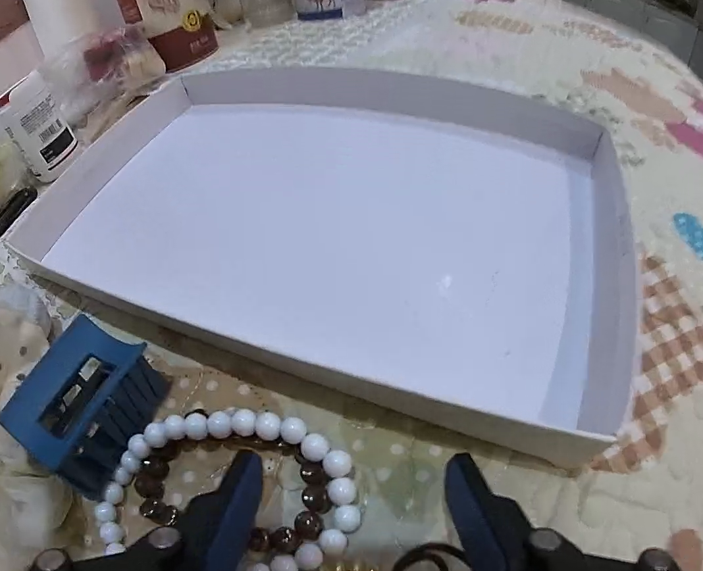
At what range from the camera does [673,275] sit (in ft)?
0.555

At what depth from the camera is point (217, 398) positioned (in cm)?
15.0

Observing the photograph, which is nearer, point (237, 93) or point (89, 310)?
point (89, 310)

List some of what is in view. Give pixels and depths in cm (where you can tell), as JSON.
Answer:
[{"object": "white bead bracelet", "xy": [237, 426]}, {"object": "white tray", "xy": [609, 275], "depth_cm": 15.5}]

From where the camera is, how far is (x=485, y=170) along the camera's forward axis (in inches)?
8.66

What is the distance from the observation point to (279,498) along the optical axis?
125 mm

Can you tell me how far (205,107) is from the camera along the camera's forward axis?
0.314 m

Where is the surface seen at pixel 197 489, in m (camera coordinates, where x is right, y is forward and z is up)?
(-0.058, 0.128, -0.074)

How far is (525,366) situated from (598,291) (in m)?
0.057

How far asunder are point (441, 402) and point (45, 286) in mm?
247

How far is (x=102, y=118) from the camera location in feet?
1.122

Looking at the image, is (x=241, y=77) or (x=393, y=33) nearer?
(x=241, y=77)

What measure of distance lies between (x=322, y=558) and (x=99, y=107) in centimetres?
45.7

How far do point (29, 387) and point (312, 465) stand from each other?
0.404 feet

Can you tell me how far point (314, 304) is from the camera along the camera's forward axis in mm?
171

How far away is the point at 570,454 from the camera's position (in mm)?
110

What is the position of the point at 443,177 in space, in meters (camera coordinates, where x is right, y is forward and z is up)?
(0.051, 0.217, 0.061)

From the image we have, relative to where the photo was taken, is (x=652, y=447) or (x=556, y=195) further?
(x=556, y=195)
